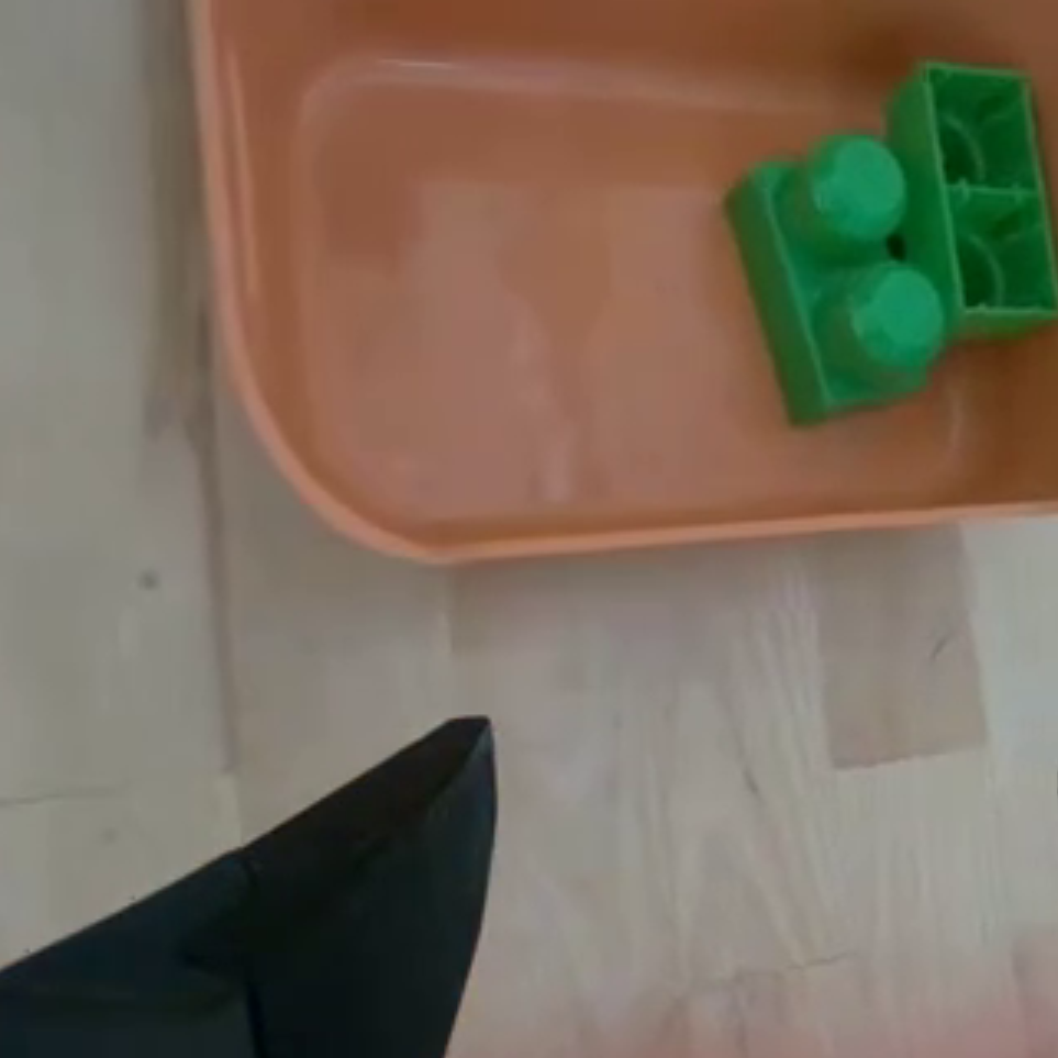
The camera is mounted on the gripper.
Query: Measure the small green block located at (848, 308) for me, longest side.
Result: 0.059 m
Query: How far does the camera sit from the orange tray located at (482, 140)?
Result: 0.254 m
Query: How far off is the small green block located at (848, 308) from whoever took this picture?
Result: 0.244 m
